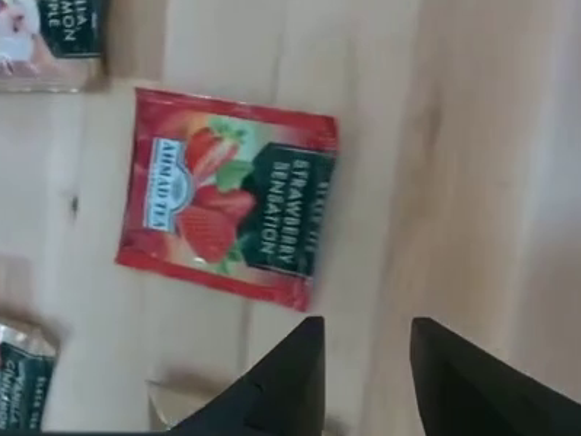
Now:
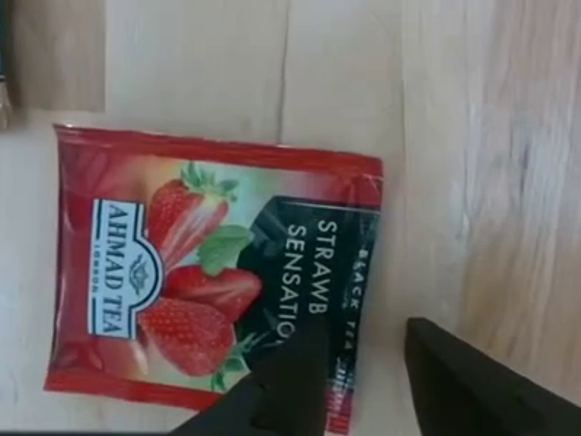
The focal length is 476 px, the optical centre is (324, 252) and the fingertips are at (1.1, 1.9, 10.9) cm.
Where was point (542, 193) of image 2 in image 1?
[446, 145]
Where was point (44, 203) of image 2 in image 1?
[120, 139]
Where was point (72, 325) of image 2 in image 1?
[134, 220]
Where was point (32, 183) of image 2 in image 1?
[113, 125]
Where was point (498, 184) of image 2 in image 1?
[415, 139]
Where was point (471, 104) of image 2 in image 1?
[402, 81]
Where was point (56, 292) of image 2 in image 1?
[126, 197]
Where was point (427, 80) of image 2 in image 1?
[372, 69]
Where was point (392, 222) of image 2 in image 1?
[344, 164]
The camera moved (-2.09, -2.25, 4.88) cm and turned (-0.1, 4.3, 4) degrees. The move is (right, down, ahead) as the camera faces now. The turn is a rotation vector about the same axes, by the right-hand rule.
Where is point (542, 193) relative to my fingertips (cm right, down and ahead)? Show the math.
Same point in image 1: (446, 145)
Lens distortion: small
Corrected for the turn = (446, 145) rotated by (0.1, -4.3, -4) degrees = (401, 139)
Shift in x = 401 - 542 = -141 px
Pixels from centre = 401 - 324 = 77 px
Depth = (focal length × move right - pixels from centre × move ahead) / shift = (476 × (-2.09) - 77 × 4.88) / (-141) = (-994.84 - 375.76) / (-141) = -1370.6 / (-141) = 9.7 cm
Right of the camera = (x - centre x) × depth / focal length = (542 - 324) × 9.7 / 476 = 4.4 cm
Down from the camera = (y - centre y) × depth / focal length = (193 - 252) × 9.7 / 476 = -1.2 cm
Offset = (right, down, depth) - fingertips = (4.4, -1.2, 9.7) - (1.1, 1.9, 10.9) = (3.3, -3.1, -1.2) cm
Between the fingers? no
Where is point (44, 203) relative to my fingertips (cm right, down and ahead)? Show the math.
Same point in image 1: (120, 139)
Lens distortion: small
Corrected for the turn = (120, 139) rotated by (0.1, -4.3, -4) degrees = (68, 150)
Shift in y = 150 - 203 = -53 px
Pixels from centre = 150 - 252 = -102 px
Depth = (focal length × move down - pixels from centre × move ahead) / shift = (476 × (-2.25) - (-102) × 4.88) / (-53) = (-1071 - (-497.76)) / (-53) = -573.24 / (-53) = 10.8 cm
Right of the camera = (x - centre x) × depth / focal length = (44 - 324) × 10.8 / 476 = -6.4 cm
Down from the camera = (y - centre y) × depth / focal length = (203 - 252) × 10.8 / 476 = -1.1 cm
Offset = (right, down, depth) - fingertips = (-6.4, -1.1, 10.8) - (1.1, 1.9, 10.9) = (-7.5, -3.0, -0.1) cm
Between the fingers? no
